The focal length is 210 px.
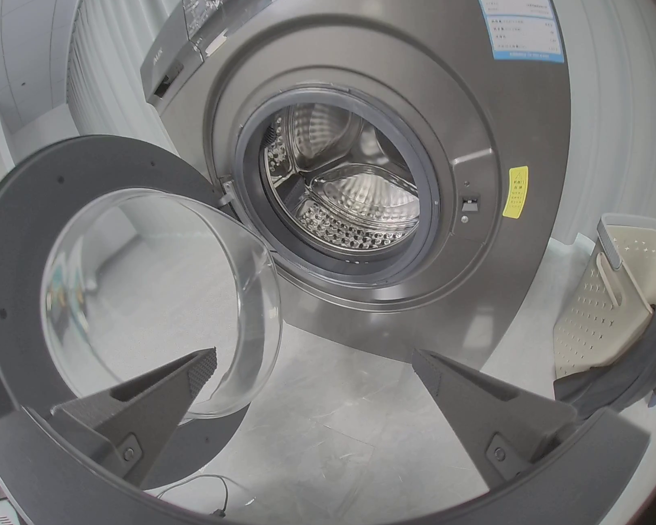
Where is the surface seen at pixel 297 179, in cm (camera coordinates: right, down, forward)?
(-8.7, -24.1, 58.0)

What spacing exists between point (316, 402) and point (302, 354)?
0.16 meters

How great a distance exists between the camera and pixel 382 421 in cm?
43.2

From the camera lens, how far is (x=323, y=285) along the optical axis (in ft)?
1.40

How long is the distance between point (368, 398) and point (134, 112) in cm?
209.1

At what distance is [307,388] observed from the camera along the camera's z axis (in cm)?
54.5

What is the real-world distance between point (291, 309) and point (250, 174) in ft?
1.28

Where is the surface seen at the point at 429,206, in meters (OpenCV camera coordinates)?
(0.114, -0.061, 0.218)

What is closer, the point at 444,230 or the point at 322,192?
the point at 444,230

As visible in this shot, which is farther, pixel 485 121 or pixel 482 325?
pixel 482 325

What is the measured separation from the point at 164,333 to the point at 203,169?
0.96 metres

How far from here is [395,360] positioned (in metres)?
0.54

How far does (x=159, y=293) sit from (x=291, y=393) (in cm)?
121.4

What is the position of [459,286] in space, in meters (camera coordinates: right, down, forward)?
(0.184, 0.036, 0.271)

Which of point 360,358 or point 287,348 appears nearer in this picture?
point 360,358

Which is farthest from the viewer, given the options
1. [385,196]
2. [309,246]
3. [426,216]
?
[385,196]

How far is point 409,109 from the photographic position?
0.16 m

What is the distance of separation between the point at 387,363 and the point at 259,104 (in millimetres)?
625

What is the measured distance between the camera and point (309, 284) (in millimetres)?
446

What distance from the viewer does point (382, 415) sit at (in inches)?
17.43

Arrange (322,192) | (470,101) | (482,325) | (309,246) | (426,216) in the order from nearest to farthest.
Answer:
(470,101)
(426,216)
(482,325)
(309,246)
(322,192)

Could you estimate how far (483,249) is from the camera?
219mm

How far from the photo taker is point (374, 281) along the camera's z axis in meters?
0.35
